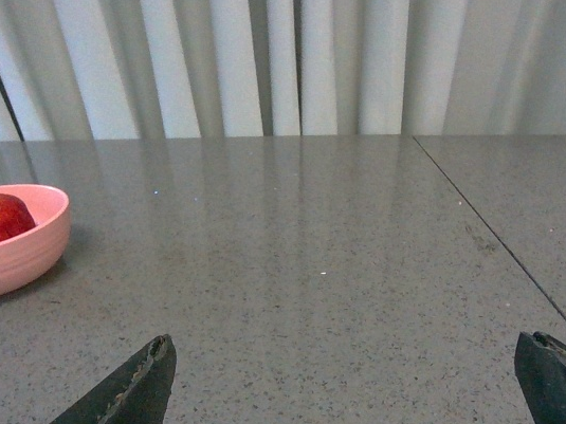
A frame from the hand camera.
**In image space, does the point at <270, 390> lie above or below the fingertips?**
The point at <270, 390> appears below the fingertips in the photo.

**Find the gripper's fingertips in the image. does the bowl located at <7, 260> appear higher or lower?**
In the image, the bowl located at <7, 260> appears higher than the gripper's fingertips.

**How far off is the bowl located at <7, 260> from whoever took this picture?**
Depth: 29.0 centimeters.

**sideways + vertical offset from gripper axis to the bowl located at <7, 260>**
Shift 21.1 centimeters left and 8.3 centimeters down.

